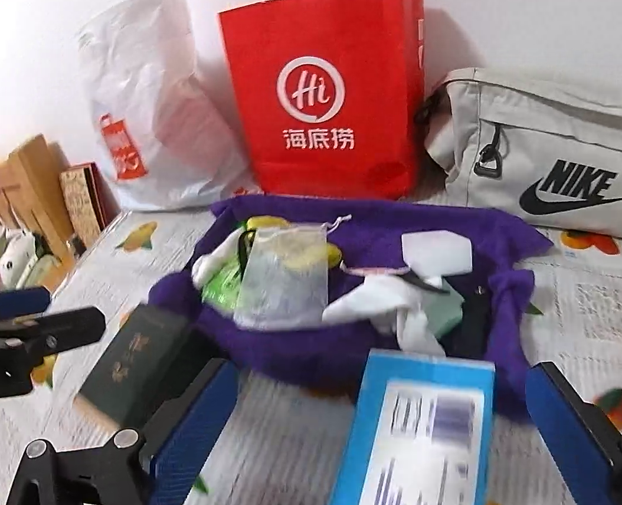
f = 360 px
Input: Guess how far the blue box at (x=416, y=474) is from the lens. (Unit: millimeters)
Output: 172 mm
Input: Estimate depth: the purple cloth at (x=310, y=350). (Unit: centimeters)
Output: 27.9 cm
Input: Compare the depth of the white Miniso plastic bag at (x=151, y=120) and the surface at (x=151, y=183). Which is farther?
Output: the surface at (x=151, y=183)
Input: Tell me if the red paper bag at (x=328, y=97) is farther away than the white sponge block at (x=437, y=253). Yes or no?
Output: yes
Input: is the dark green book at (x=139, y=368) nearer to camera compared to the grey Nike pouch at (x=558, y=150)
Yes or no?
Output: yes
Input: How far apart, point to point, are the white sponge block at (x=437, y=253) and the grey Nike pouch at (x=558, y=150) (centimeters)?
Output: 19.5 cm
